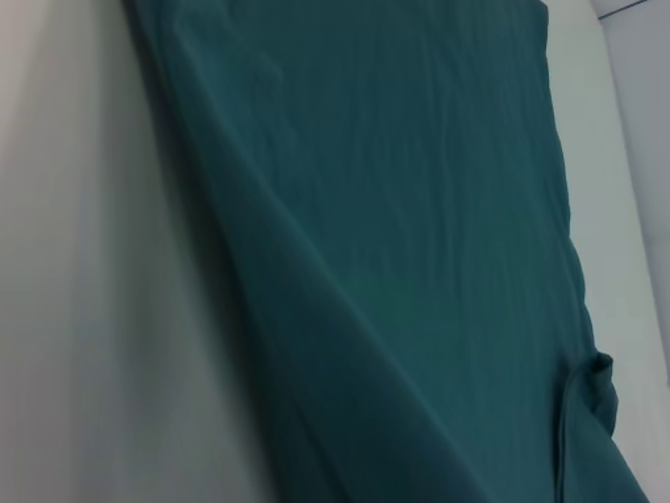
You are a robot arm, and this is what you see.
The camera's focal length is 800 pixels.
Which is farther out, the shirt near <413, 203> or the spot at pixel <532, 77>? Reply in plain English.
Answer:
Ranking the shirt near <413, 203> and the spot at pixel <532, 77> by depth, the farther comes out as the spot at pixel <532, 77>.
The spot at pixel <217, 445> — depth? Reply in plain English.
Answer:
From where the picture was taken, the spot at pixel <217, 445> is about 23.4 cm away.
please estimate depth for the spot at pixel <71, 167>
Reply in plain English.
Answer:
In this image, the depth of the spot at pixel <71, 167> is roughly 21.4 cm.
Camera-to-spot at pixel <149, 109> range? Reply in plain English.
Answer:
From the lens, the spot at pixel <149, 109> is about 24.8 cm away.
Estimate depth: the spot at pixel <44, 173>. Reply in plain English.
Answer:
The spot at pixel <44, 173> sits 20.5 cm from the camera.
